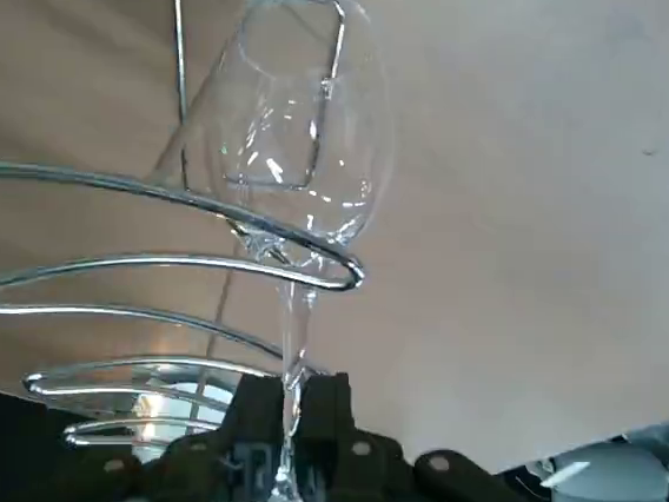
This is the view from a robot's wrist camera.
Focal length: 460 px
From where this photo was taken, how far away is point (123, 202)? Along the camera's viewing axis, point (123, 202) is 0.442 m out.
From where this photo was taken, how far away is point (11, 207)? Along the camera's viewing axis, point (11, 207) is 0.445 m out.
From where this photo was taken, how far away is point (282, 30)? Along the camera's viewing axis, point (282, 30) is 0.328 m out.
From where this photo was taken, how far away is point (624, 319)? Along the camera's viewing axis, point (624, 319) is 0.586 m out.
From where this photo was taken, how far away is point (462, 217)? Along the camera's viewing axis, point (462, 217) is 0.460 m out.
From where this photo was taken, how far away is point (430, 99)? Along the camera's viewing axis, point (430, 99) is 0.369 m out.
